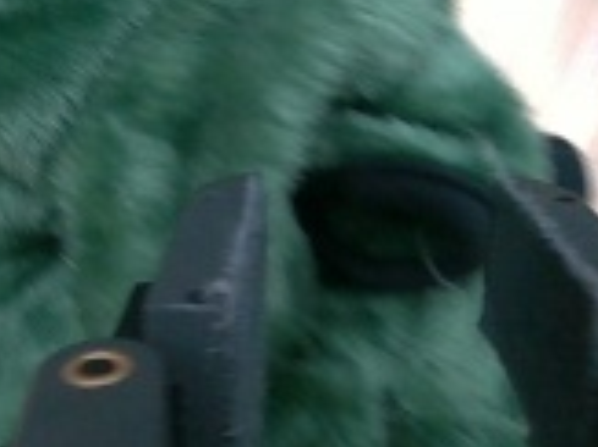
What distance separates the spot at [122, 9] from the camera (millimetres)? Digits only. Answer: 141
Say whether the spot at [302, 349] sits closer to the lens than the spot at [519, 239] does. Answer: no
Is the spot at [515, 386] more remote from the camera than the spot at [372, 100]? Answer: no
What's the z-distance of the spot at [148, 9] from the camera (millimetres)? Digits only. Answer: 140
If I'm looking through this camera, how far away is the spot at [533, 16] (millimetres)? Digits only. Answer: 234
